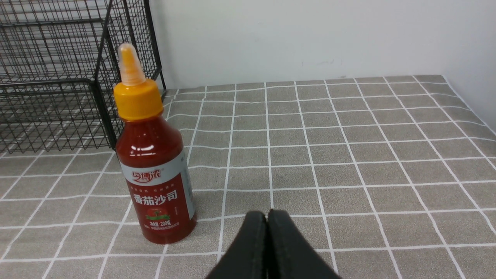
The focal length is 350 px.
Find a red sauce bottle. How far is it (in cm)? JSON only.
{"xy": [155, 171], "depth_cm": 27.8}
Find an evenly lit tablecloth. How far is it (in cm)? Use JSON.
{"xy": [348, 155], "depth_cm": 42.4}
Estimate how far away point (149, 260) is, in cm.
30.9
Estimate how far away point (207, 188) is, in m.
0.384
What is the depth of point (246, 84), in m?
0.590
